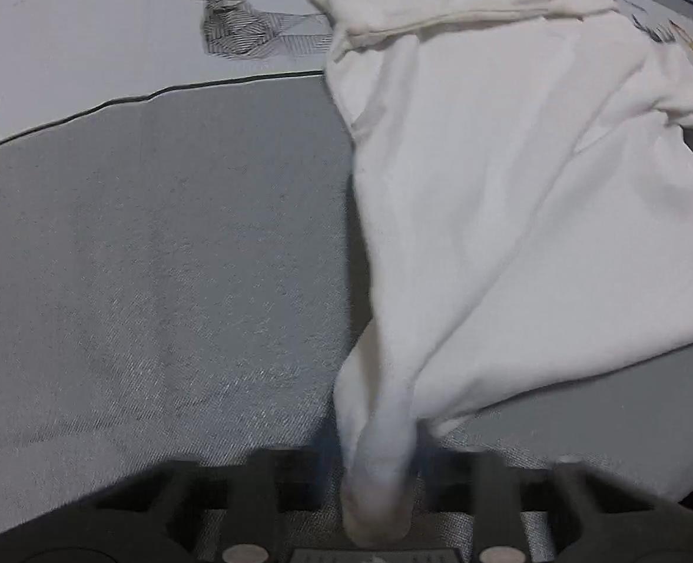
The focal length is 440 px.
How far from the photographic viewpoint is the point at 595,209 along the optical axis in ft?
0.84

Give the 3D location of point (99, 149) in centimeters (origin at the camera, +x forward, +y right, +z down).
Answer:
(23.0, -15.1, -8.3)

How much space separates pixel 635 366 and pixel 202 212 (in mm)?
267

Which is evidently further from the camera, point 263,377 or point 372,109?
point 372,109

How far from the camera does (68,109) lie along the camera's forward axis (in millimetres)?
240

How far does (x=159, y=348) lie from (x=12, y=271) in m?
0.10

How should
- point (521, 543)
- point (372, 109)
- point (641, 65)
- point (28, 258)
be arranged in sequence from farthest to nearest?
point (641, 65)
point (372, 109)
point (28, 258)
point (521, 543)

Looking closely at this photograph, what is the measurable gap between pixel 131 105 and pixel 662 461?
1.323 ft

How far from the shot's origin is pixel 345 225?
0.756ft

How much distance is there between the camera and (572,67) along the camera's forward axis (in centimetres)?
32.4

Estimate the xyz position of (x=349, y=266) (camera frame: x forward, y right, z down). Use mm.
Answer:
(221, 1, -8)

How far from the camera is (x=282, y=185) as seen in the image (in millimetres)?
236

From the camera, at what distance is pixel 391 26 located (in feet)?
1.01

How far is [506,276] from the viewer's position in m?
0.21

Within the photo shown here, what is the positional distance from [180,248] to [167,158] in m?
0.06

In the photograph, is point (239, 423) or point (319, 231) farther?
point (319, 231)

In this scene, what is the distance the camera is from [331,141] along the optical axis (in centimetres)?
25.4
